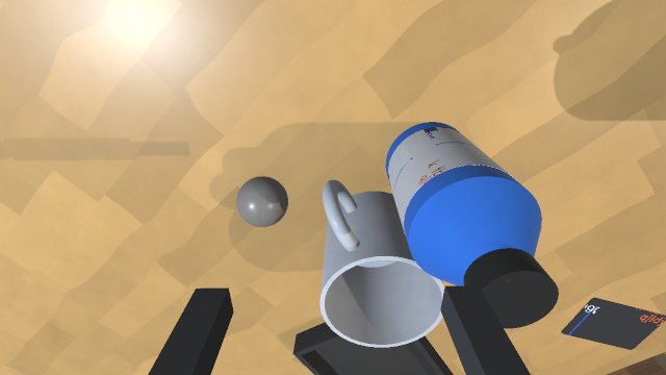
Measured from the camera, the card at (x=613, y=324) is 0.311 m away.
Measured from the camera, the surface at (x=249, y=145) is 0.239 m away.
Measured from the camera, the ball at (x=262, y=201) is 0.219 m away.
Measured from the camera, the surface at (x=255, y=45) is 0.207 m away.
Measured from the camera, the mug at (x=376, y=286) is 0.263 m away.
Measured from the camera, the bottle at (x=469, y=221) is 0.131 m away.
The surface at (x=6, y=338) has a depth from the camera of 0.357 m.
